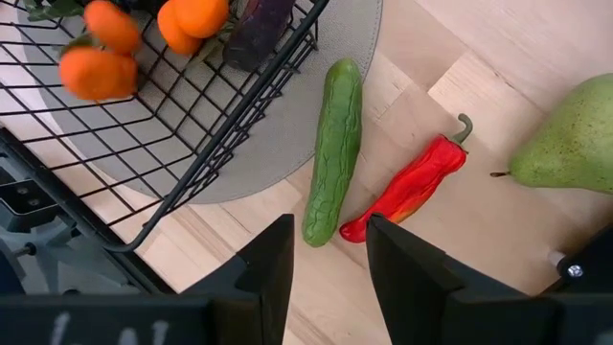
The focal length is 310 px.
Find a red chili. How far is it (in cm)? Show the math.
Location: (412, 187)
Opposite edges: (354, 241), (471, 130)
Apparent size = √((471 - 354)² + (241 - 130)²) = 161 px
Actual size ≈ 14.0 cm
Depth = focal length × actual size / apparent size = 310 × 14.0 / 161 = 27.0 cm
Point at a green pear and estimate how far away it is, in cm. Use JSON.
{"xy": [565, 139], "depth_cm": 20.2}
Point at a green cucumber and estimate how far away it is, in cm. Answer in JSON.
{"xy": [332, 148], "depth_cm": 25.1}
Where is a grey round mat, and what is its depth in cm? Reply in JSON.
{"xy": [288, 126], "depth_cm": 29.5}
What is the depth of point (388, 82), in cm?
27.1
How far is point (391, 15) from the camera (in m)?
0.262
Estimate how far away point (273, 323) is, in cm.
6.6
